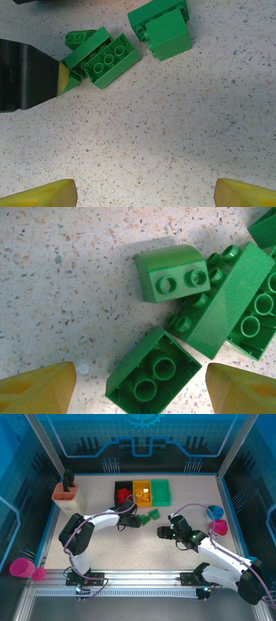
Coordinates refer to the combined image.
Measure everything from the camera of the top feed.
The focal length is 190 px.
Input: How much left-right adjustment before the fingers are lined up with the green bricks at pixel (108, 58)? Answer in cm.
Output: left: 4.3 cm
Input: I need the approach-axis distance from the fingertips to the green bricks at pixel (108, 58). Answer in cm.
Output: 16.8 cm
